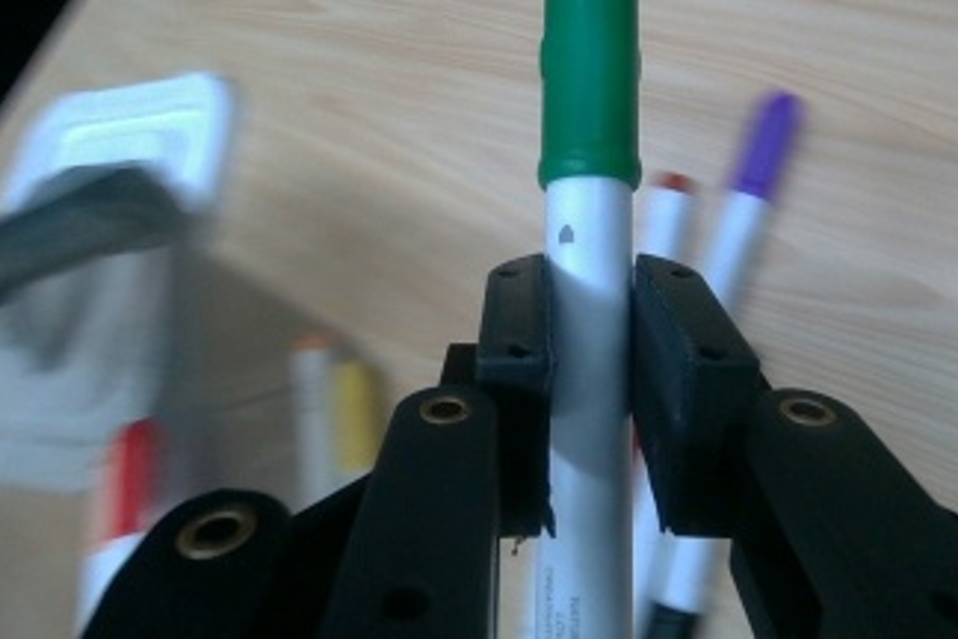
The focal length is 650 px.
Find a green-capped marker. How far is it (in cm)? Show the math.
Pixel: (586, 107)
Edge pixels: (539, 60), (640, 60)
Size in pixels = 640 − 539 = 101 px
Actual size ≈ 1.7 cm
Depth = focal length × actual size / size in pixels = 650 × 1.7 / 101 = 10.9 cm
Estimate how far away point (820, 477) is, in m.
0.062
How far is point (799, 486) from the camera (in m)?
0.061
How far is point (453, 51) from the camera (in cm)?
33.2
